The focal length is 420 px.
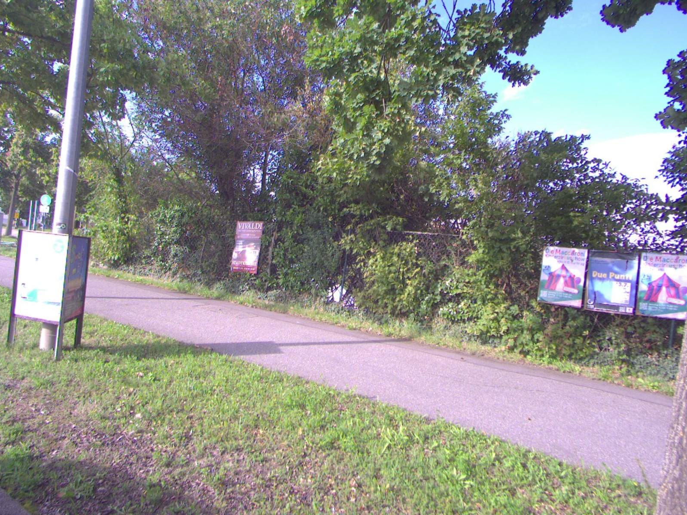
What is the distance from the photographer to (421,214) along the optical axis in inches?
360

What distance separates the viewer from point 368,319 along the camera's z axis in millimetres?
8065

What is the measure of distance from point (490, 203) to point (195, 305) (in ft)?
19.4

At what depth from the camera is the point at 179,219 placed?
1117 centimetres

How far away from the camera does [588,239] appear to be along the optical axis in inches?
276

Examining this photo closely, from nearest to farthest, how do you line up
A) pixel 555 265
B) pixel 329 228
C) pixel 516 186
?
pixel 555 265
pixel 516 186
pixel 329 228

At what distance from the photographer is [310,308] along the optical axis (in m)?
8.85

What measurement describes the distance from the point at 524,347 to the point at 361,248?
3.31 m

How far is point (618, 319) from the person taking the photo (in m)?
6.31

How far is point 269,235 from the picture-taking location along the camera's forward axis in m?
9.96

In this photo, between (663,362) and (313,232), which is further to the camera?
(313,232)

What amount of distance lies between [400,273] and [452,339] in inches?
57.1

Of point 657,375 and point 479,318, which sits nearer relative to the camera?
point 657,375

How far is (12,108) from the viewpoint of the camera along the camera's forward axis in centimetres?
906

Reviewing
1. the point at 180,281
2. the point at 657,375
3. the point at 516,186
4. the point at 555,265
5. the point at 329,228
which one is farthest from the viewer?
the point at 180,281

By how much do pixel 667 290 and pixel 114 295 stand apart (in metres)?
9.76

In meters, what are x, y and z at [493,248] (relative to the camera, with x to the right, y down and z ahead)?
(2.46, -0.15, 7.06)

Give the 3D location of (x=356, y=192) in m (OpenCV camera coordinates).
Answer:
(0.24, -1.25, 8.53)

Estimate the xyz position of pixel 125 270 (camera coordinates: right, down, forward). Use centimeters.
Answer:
(-639, 36, 1222)

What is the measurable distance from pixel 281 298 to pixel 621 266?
6207 millimetres

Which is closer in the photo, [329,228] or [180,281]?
[329,228]

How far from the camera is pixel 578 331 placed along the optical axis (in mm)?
6428

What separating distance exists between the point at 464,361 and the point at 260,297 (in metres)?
4.98
